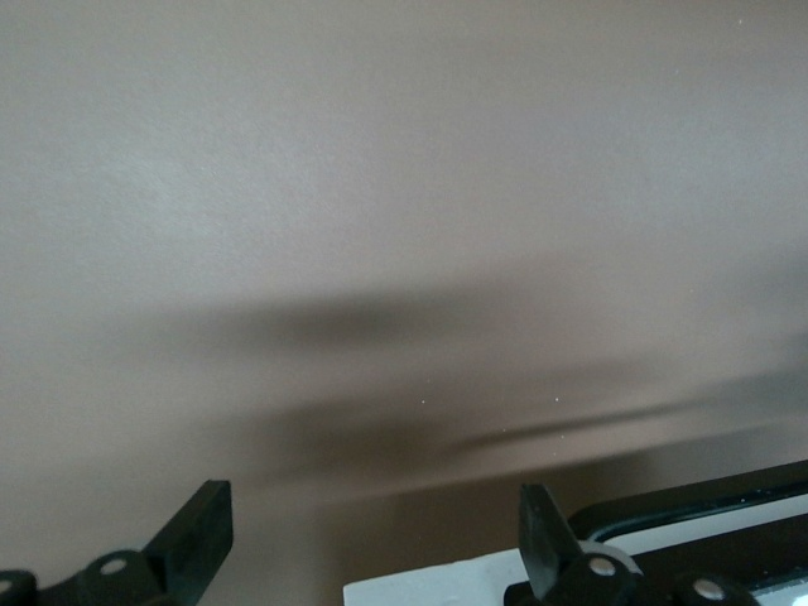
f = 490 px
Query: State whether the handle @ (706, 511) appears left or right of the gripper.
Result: Right
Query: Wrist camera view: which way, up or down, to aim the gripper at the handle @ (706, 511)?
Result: Down
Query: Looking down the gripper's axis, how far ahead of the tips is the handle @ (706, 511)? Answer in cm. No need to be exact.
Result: 3 centimetres
